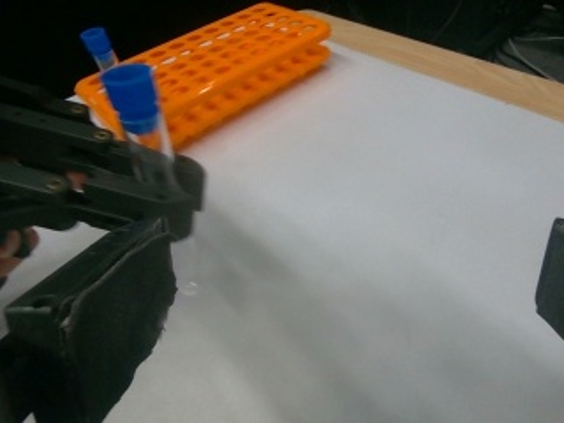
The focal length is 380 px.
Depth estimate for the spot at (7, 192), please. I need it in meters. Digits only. 0.139
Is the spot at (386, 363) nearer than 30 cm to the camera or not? yep
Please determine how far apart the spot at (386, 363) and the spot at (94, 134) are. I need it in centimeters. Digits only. 18.2
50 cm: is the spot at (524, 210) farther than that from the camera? nope
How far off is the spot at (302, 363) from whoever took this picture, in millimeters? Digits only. 213
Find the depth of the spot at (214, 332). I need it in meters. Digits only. 0.237
